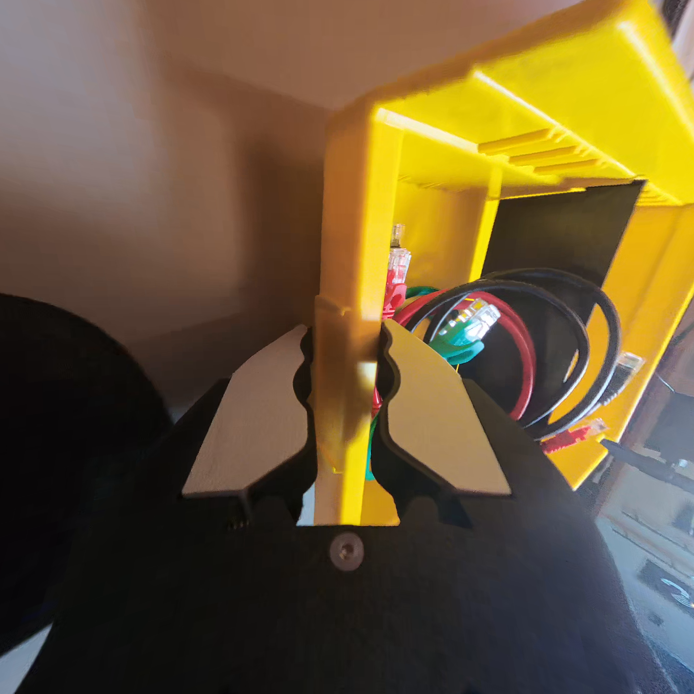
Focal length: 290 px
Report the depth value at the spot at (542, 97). About 0.076 metres
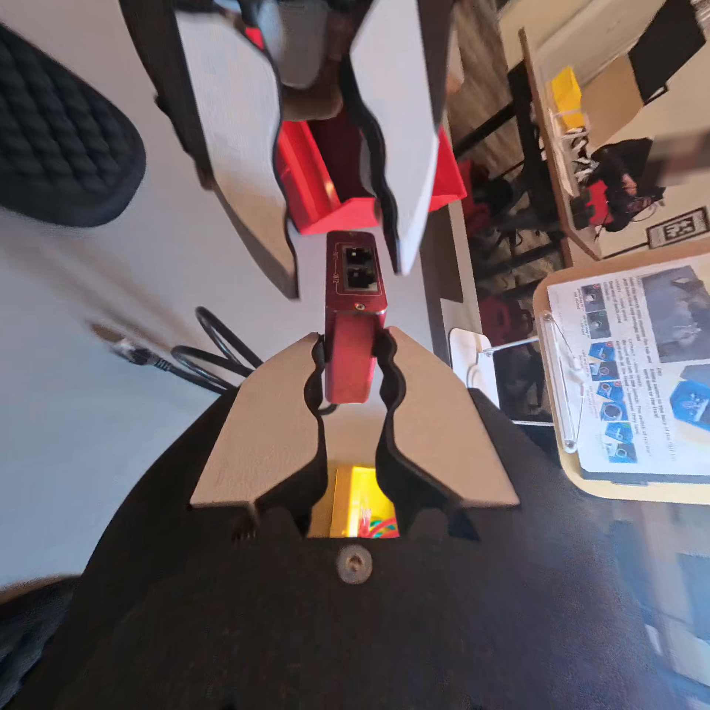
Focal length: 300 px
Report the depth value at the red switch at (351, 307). About 0.108 metres
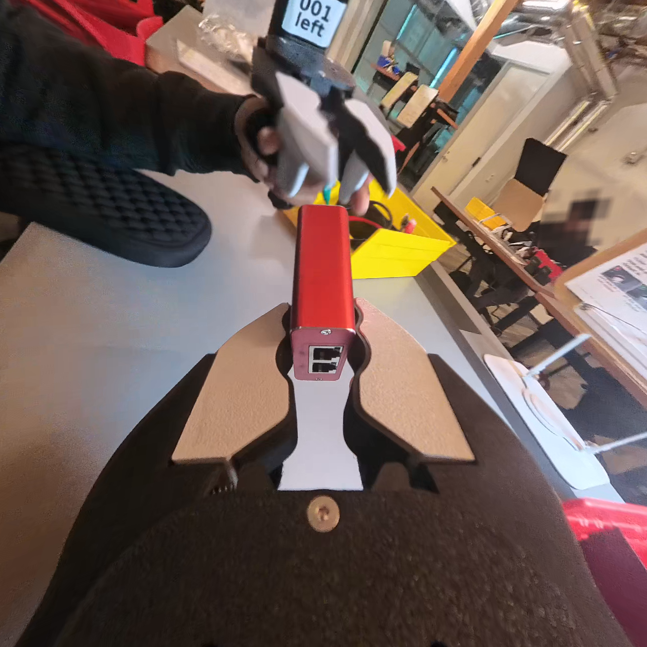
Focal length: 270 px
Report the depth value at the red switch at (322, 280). About 0.103 metres
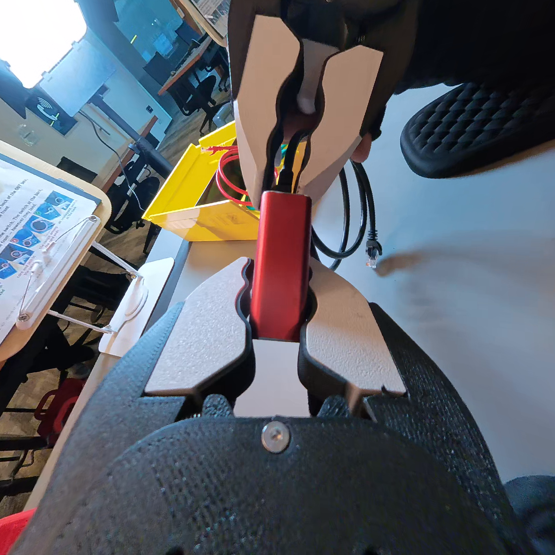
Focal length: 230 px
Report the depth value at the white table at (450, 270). About 0.213 metres
